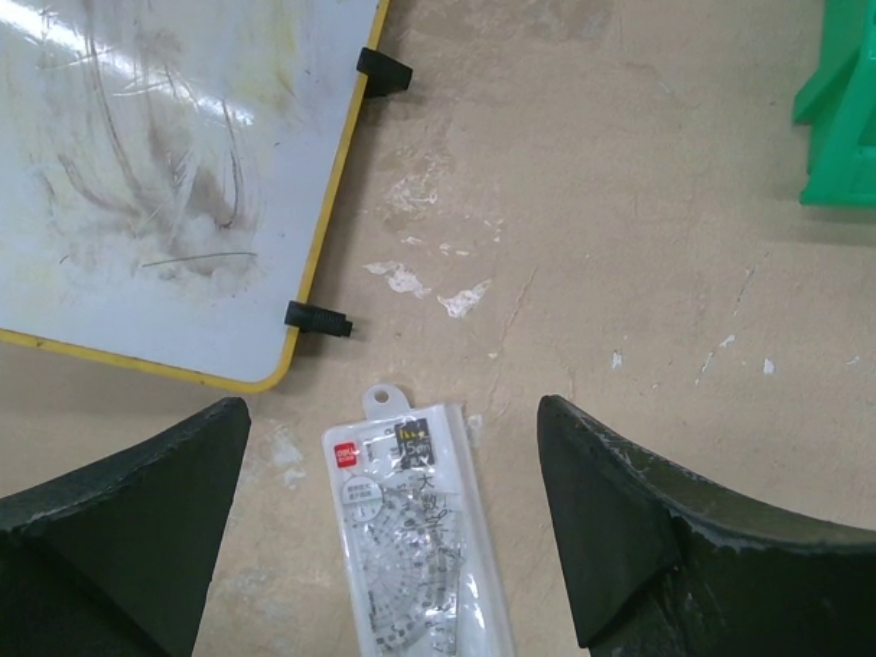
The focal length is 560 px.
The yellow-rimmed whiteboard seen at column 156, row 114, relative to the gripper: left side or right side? left
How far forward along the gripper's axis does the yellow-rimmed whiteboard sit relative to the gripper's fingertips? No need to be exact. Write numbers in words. eighteen centimetres
